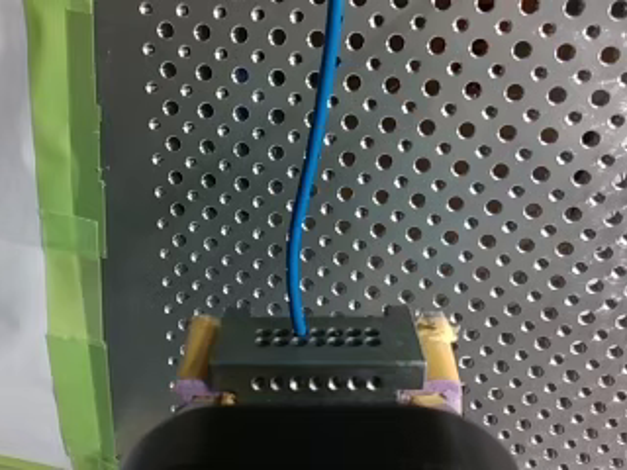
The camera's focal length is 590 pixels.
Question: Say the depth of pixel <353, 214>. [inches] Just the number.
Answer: 13.1

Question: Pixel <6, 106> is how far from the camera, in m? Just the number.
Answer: 0.331

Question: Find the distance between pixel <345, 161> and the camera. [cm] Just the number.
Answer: 32.5

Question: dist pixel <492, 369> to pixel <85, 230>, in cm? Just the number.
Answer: 26.0

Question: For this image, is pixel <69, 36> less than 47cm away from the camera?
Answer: yes

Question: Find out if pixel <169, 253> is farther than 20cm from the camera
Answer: yes

